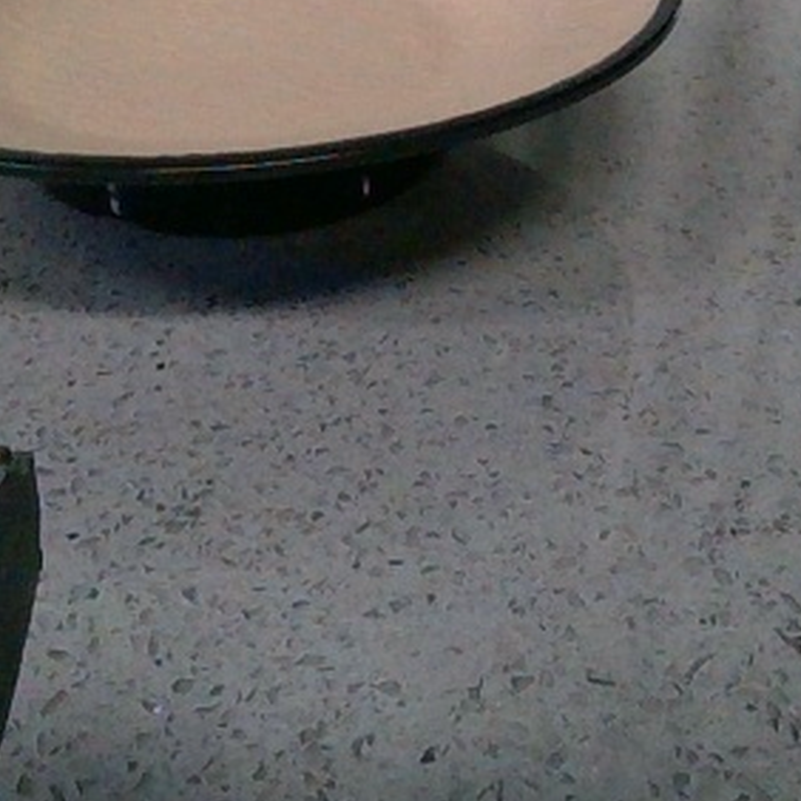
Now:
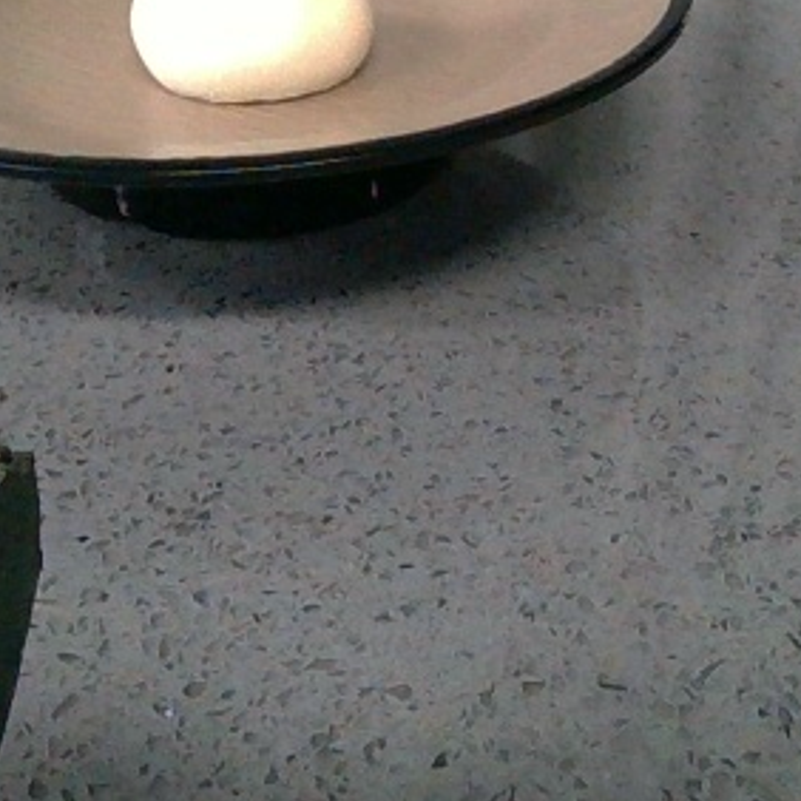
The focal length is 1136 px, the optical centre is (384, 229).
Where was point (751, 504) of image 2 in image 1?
[740, 499]
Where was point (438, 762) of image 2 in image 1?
[427, 757]
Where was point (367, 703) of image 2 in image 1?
[356, 698]
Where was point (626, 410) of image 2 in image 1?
[616, 406]
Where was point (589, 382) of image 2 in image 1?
[579, 378]
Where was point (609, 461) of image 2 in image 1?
[599, 457]
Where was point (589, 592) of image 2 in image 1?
[578, 587]
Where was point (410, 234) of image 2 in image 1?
[402, 231]
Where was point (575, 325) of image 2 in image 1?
[566, 321]
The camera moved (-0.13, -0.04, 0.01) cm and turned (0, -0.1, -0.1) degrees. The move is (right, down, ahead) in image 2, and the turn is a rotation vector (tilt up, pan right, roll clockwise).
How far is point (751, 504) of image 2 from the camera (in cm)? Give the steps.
Match in image 1: (740, 499)
Lens distortion: small
Without the rotation = (740, 499) rotated by (0, 0.1, 0.1) degrees = (742, 500)
Parallax in x = 742 - 751 = -9 px, too small to triangulate
Depth by eye ~ 19.0 cm
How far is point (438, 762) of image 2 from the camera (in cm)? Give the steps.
Match in image 1: (427, 757)
Lens distortion: small
Without the rotation = (427, 757) rotated by (0, 0.1, 0.1) degrees = (428, 757)
Parallax in x = 428 - 438 = -10 px
Pixels from centre = 428 - 384 = 44 px
Depth = (focal length * move right - pixels from centre * move ahead) / parallax = (1136 * (-0.13) - 44 * 0.01) / (-10) = (-147.68 - 0.44) / (-10) = -148.12 / (-10) = 14.8 cm
